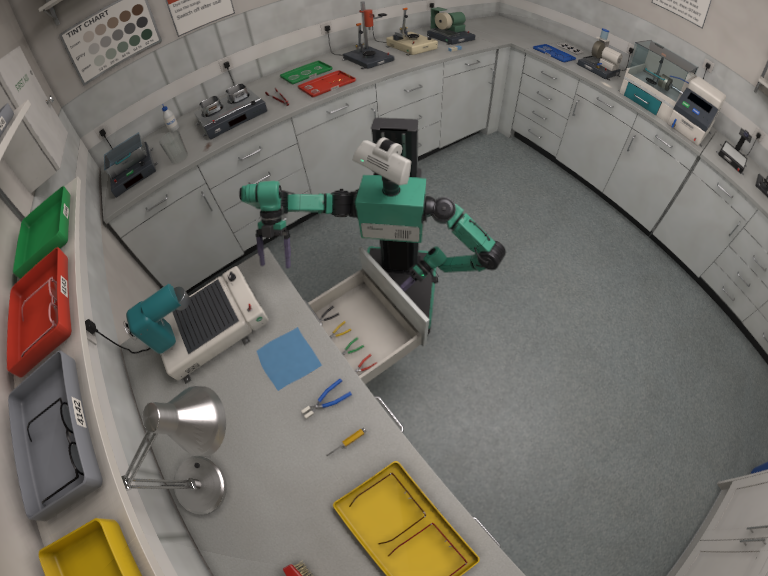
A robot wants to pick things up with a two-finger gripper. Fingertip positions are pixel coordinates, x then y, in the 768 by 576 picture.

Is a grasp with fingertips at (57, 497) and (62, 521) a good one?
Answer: Yes

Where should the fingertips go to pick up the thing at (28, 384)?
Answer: [[82, 477], [103, 502]]

